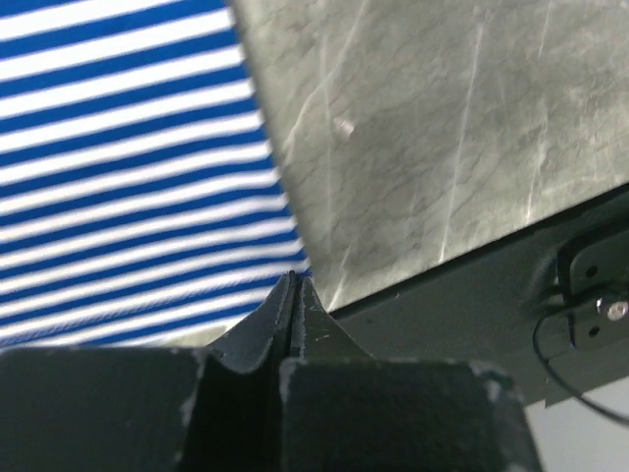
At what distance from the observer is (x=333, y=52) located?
0.125 m

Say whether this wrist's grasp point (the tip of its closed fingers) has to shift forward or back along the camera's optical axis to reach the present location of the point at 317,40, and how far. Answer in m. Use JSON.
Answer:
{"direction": "back", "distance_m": 0.027}

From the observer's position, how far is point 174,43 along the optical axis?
11.7cm

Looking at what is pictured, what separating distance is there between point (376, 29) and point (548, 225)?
115 mm

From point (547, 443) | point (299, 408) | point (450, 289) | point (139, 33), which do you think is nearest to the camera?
point (299, 408)

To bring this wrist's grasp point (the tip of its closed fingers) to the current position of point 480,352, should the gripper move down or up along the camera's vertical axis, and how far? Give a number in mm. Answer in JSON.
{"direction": "down", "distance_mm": 41}

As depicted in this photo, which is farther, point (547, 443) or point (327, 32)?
point (547, 443)

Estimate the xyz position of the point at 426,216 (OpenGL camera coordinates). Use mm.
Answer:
(47, 9, -158)

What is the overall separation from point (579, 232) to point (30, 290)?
23.3 cm

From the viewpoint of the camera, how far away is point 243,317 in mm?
166

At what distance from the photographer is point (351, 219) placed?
154 mm

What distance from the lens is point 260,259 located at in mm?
155

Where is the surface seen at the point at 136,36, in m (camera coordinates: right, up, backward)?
(-0.053, 0.061, -0.114)

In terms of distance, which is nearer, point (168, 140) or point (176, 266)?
point (168, 140)

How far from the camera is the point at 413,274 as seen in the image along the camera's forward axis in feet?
0.561

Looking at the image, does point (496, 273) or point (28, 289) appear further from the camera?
point (496, 273)

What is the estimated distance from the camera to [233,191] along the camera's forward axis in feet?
0.461

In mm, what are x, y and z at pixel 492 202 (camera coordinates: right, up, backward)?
(75, 15, -160)

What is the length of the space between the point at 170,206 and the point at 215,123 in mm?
35

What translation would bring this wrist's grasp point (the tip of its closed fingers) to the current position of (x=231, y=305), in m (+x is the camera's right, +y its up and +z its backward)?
(-0.029, -0.011, -0.014)

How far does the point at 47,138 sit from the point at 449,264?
0.161 metres

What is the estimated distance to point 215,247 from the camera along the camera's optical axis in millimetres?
150

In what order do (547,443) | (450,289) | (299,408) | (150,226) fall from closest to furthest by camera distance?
(299,408) < (150,226) < (450,289) < (547,443)

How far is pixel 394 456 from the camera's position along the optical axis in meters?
0.029

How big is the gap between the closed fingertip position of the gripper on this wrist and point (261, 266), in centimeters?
1.8

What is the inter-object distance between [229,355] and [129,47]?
98 millimetres
